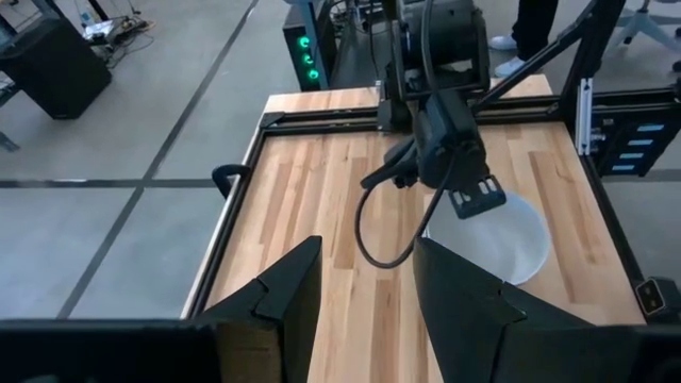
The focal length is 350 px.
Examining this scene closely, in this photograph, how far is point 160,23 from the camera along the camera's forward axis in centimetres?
391.1

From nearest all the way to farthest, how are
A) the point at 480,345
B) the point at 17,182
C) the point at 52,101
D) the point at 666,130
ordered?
the point at 480,345
the point at 666,130
the point at 17,182
the point at 52,101

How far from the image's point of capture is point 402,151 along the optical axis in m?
0.428

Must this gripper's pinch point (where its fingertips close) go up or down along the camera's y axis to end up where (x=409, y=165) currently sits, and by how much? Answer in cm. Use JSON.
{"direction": "up", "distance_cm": 5.5}

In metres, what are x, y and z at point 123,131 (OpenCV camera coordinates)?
(-1.704, -0.492, 2.658)

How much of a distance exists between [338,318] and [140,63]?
12.216 feet

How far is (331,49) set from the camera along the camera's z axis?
7.711ft

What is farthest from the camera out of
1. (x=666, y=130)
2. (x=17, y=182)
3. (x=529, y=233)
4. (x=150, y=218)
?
(x=17, y=182)

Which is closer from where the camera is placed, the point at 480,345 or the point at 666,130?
the point at 480,345

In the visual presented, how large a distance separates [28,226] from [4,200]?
16.72 inches

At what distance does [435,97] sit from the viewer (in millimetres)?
360

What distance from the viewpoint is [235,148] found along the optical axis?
230.3cm

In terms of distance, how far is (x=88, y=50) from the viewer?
298.0 centimetres

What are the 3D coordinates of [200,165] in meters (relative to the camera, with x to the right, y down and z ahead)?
(-0.933, -0.191, 2.252)

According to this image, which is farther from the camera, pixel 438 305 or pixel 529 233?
pixel 529 233

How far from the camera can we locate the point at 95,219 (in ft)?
6.890

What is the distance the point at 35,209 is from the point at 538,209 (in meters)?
2.893

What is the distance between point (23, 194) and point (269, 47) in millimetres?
2182

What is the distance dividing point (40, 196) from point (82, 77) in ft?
3.895

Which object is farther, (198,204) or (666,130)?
(198,204)

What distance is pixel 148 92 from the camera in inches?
117.18

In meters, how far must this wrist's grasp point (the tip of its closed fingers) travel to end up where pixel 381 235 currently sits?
0.579

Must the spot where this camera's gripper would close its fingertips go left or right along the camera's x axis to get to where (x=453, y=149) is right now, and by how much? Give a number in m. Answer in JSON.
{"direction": "right", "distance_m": 0.108}

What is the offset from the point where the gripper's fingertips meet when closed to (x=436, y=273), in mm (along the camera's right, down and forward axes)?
(13, 1, -23)

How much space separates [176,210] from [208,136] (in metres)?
0.638

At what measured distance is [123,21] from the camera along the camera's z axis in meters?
3.890

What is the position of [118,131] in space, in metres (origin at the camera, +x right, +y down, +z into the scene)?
(-1.755, -0.495, 2.672)
